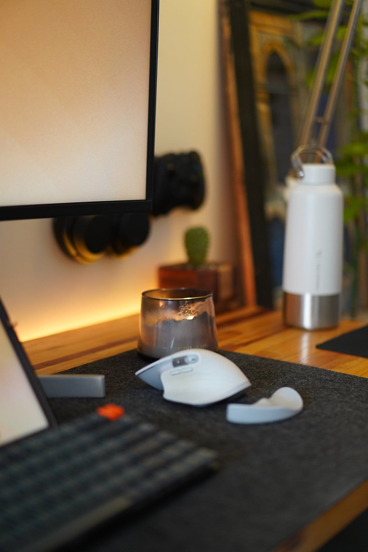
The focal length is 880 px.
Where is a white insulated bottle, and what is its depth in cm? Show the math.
Pixel: (314, 249)
Opposite edges: (310, 328), (317, 162)
Apparent size = sqrt((317 - 310)^2 + (328 - 162)^2) = 166 px
True size: about 21.4 cm
Distance = focal length * true size / apparent size = 880 * 21.4 / 166 = 113.4 cm
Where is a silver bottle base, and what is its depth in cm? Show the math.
Pixel: (311, 310)
Opposite edges: (283, 309), (339, 312)
Apparent size = sqrt((339 - 283)^2 + (312 - 309)^2) = 56 px
True size: about 7.3 cm
Distance = focal length * true size / apparent size = 880 * 7.3 / 56 = 114.7 cm
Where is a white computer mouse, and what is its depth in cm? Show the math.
Pixel: (195, 377)
Opposite edges: (135, 373), (249, 382)
Apparent size = sqrt((249 - 135)^2 + (382 - 373)^2) = 114 px
True size: about 11.4 cm
Distance = focal length * true size / apparent size = 880 * 11.4 / 114 = 88.0 cm
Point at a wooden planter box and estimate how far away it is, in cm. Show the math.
Pixel: (203, 280)
Opposite edges: (158, 270), (235, 288)
Apparent size = sqrt((235 - 158)^2 + (288 - 270)^2) = 79 px
True size: about 11.1 cm
Distance = focal length * true size / apparent size = 880 * 11.1 / 79 = 123.6 cm
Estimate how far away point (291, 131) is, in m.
1.434
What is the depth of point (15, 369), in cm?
81.9
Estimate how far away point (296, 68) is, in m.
1.448
